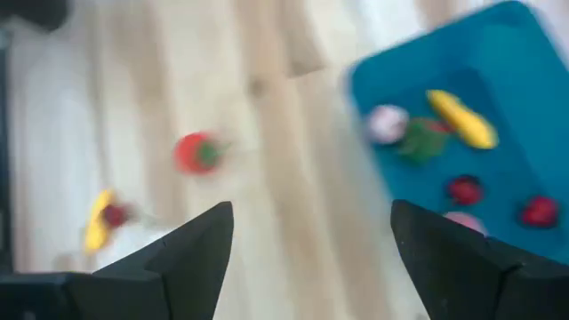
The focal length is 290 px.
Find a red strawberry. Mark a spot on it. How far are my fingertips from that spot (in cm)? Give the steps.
Where the fingertips would meet: pixel (313, 211), depth ≈ 10.9 cm
Red strawberry: pixel (540, 214), depth ≈ 20.3 cm
Forward = object depth − fingertip depth = 20.3 − 10.9 = 9.4 cm
Right of the fingertips ≈ 17.1 cm
Down from the fingertips ≈ 1.9 cm
Total distance = √(forward² + right² + down²) = √(9.4² + 17.1² + 1.9²) = 19.6 cm
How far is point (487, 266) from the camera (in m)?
0.06
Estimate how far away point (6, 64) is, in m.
0.39
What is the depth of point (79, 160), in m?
0.33
